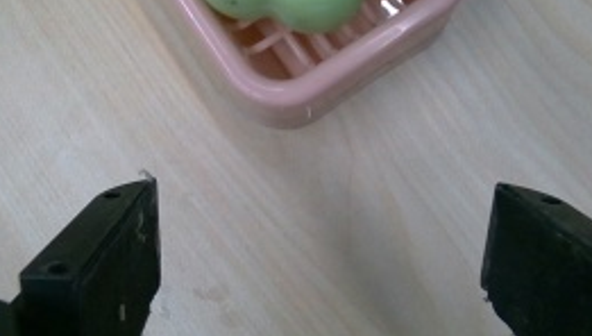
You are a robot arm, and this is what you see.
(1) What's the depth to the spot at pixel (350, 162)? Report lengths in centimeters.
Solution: About 17.5 cm.
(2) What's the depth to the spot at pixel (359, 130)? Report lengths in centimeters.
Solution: About 17.6 cm.
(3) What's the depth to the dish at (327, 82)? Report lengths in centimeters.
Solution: About 14.4 cm.
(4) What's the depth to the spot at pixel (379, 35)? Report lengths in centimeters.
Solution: About 14.4 cm.
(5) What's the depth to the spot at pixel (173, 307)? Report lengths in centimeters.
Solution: About 17.4 cm.
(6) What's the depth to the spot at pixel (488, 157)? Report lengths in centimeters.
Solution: About 17.4 cm.
